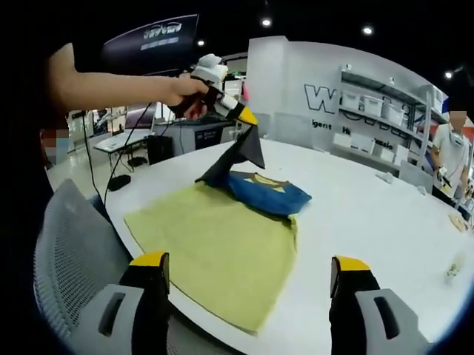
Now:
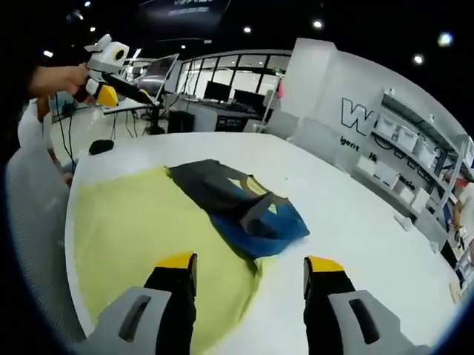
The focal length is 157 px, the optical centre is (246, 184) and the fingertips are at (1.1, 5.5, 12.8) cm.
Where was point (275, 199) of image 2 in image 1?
[280, 184]
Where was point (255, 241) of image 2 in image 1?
[281, 208]
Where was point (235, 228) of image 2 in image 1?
[265, 206]
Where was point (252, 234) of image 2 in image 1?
[277, 206]
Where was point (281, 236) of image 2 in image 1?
[295, 202]
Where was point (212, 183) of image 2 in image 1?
[235, 184]
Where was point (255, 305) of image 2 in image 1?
[299, 242]
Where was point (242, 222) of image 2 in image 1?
[266, 202]
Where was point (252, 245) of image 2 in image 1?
[280, 210]
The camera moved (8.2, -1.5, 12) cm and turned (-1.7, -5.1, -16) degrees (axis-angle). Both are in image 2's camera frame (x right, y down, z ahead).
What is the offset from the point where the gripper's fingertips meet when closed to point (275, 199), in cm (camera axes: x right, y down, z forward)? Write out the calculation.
Match in image 1: (280, 184)
Lens distortion: too large to triangulate
Estimated depth ≈ 36.5 cm
Right of the camera ≈ 6.9 cm
Down from the camera ≈ 3.5 cm
Offset = (right, down, depth) − fingertips = (6.9, 3.5, 36.5) − (1.1, 5.5, 12.8) = (5.8, -2.0, 23.7) cm
Between the fingers? no
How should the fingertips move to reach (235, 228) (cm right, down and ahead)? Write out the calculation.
Match in image 1: (265, 206)
Lens distortion: small
With the camera's turn undone = (265, 206) rotated by (1.7, 5.1, 16) degrees = (273, 208)
Shift in x = 273 − 235 = 38 px
Pixels from centre = 273 − 246 = 27 px
Depth = (focal length × move right − pixels from centre × move ahead) / shift = (157 × 8.2 − 27 × 12) / 38 = (1287.4 − 324) / 38 = 963.4 / 38 = 25.4 cm
Right of the camera ≈ -1.7 cm
Down from the camera ≈ 7.3 cm
Offset = (right, down, depth) − fingertips = (-1.7, 7.3, 25.4) − (1.1, 5.5, 12.8) = (-2.8, 1.8, 12.6) cm
Between the fingers? no
